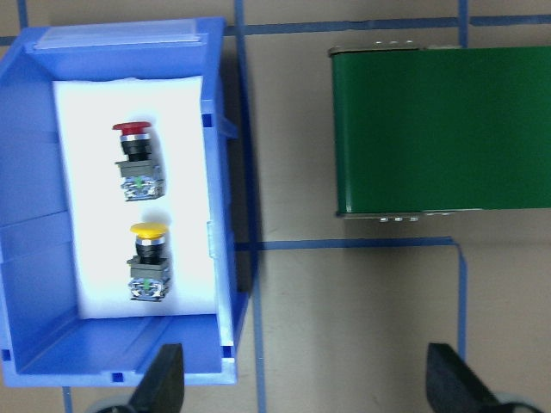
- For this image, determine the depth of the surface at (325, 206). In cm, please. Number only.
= 45.5
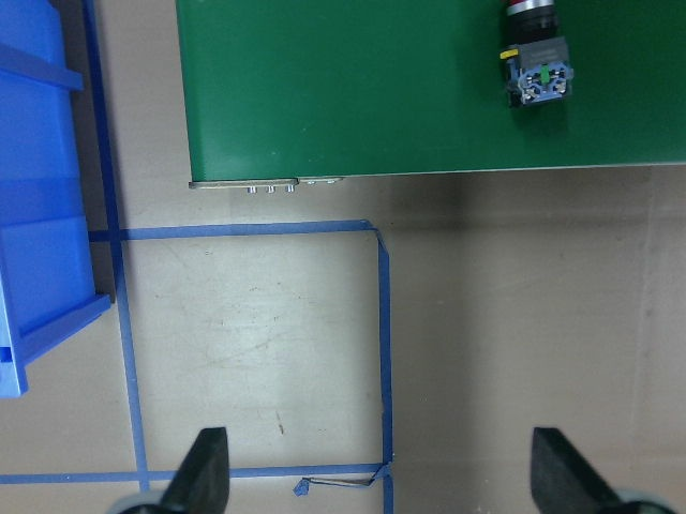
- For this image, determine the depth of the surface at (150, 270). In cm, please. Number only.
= 45.0
